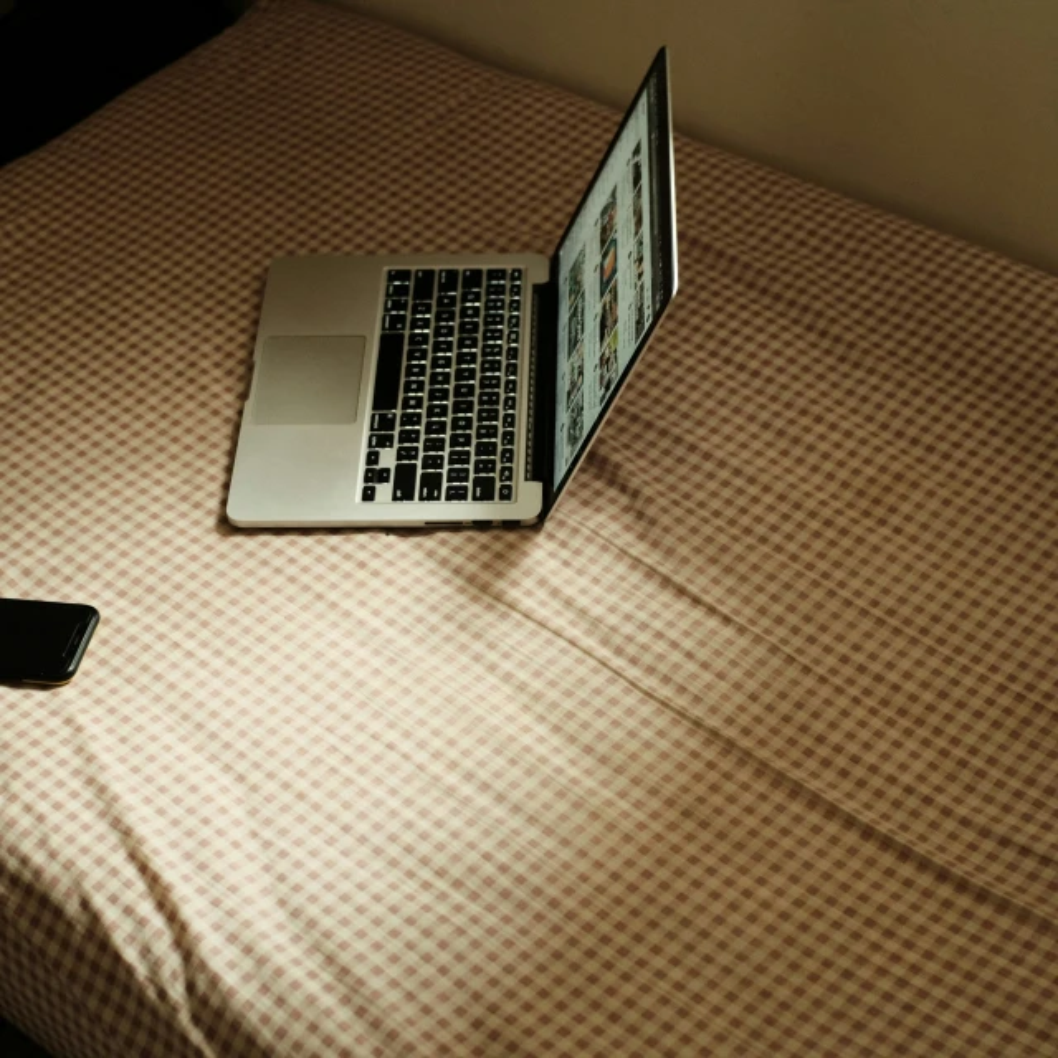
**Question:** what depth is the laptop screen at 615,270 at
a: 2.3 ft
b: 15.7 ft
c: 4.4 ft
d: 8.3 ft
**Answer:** c

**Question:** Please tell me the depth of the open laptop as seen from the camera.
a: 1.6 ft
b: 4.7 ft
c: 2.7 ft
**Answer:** b

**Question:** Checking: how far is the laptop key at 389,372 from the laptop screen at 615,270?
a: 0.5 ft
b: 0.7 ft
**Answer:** b

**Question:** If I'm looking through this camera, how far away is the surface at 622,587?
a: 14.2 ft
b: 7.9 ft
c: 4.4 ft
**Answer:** c

